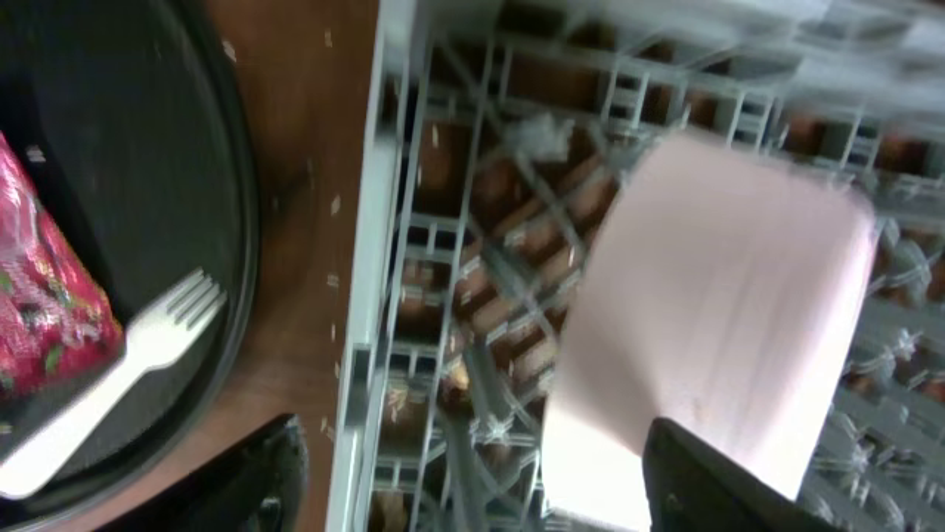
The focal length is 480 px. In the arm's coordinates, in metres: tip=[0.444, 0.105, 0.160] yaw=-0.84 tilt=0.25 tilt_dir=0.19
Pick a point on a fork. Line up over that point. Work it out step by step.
Fork: at (166, 327)
Spot straight below the gripper: (430, 269)
Error right in the picture ~ -0.132 m
Error up in the picture ~ -0.026 m
Picture right, in the arm's axes = (cos(yaw), sin(yaw)) = (cos(-0.84), sin(-0.84)) = (0.667, -0.745)
Picture up, in the arm's axes = (-sin(yaw), cos(yaw)) = (0.745, 0.667)
Move = error right * picture right + error up * picture up = -0.132 * (0.667, -0.745) + (-0.026) * (0.745, 0.667) = (-0.107, 0.081) m
Target = tip + move = (0.444, 0.105) + (-0.107, 0.081) = (0.337, 0.186) m
Length of the move = sqrt((-0.107)**2 + 0.081**2) = 0.134 m
Already lined up (within 0.02 m)? 0.134 >= 0.02, so no
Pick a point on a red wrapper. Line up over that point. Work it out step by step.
Red wrapper: at (61, 330)
Spot straight below the gripper: (430, 269)
Error right in the picture ~ -0.180 m
Error up in the picture ~ -0.025 m
Picture right, in the arm's axes = (cos(yaw), sin(yaw)) = (cos(-0.84), sin(-0.84)) = (0.667, -0.745)
Picture up, in the arm's axes = (-sin(yaw), cos(yaw)) = (0.745, 0.667)
Move = error right * picture right + error up * picture up = -0.180 * (0.667, -0.745) + (-0.025) * (0.745, 0.667) = (-0.139, 0.117) m
Target = tip + move = (0.444, 0.105) + (-0.139, 0.117) = (0.305, 0.222) m
Length of the move = sqrt((-0.139)**2 + 0.117**2) = 0.182 m
Already lined up (within 0.02 m)? 0.182 >= 0.02, so no
